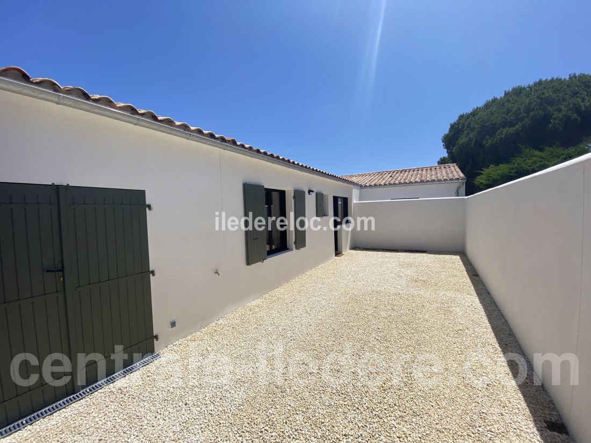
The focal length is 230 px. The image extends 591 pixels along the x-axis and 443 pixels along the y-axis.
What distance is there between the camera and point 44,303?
248 cm

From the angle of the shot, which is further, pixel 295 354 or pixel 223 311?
pixel 223 311

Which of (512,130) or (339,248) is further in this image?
(512,130)

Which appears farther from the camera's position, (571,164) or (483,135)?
(483,135)

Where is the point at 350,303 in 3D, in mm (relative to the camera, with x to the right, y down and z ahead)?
(1310, 1955, 5457)

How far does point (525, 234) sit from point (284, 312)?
4429mm

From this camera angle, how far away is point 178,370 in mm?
3170

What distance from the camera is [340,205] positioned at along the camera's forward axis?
1197cm

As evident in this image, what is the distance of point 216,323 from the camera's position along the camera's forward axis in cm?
459

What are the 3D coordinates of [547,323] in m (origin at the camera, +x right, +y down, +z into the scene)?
(2.93, 1.19, 2.67)

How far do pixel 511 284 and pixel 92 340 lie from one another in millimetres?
6583

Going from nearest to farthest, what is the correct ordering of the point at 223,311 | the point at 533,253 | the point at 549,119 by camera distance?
1. the point at 533,253
2. the point at 223,311
3. the point at 549,119

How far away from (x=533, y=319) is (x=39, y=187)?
623cm

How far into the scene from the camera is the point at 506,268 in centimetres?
450

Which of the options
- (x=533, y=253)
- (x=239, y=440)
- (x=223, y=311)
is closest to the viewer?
(x=239, y=440)

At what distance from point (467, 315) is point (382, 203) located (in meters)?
8.87

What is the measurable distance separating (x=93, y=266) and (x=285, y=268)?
15.9ft

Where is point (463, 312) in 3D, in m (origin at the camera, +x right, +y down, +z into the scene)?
(3.50, 1.90, 4.78)

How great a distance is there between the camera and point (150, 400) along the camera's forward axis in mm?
2643

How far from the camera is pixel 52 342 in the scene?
2539 millimetres

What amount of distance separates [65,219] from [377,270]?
8151mm

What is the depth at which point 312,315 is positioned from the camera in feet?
15.9

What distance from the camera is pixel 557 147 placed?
854 inches
